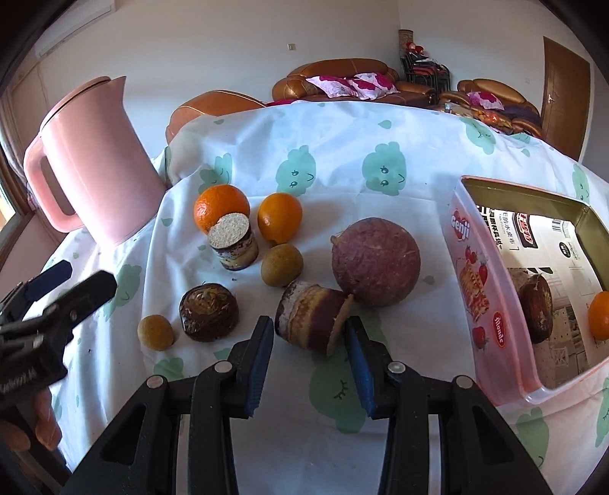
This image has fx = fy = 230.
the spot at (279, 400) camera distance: 10.5 centimetres
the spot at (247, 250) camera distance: 16.2 centimetres
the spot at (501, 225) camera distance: 14.7 centimetres
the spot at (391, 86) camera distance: 217.5 centimetres
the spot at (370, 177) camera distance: 21.1 centimetres
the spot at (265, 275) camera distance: 14.6 centimetres
